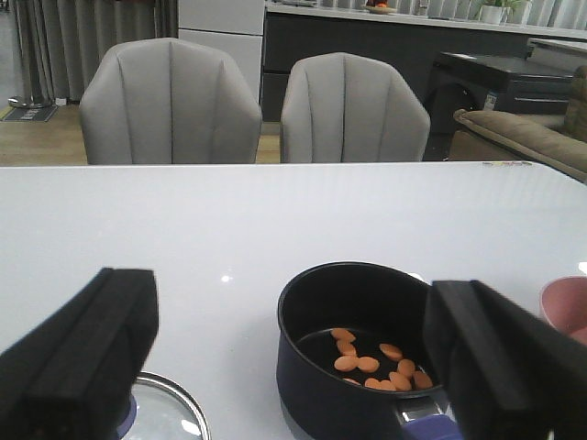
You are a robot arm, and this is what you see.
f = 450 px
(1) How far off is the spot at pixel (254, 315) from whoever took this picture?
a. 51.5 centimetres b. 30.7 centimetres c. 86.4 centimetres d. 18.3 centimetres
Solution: a.
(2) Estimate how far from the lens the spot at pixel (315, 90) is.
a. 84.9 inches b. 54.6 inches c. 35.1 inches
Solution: b.
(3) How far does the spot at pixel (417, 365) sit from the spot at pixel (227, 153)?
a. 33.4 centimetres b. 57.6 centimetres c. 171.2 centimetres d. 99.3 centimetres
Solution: d.
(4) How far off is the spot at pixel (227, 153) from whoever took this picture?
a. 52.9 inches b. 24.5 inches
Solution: a.
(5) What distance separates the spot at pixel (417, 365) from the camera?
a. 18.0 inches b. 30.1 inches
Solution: a.
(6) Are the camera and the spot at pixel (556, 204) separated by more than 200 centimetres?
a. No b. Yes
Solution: a.
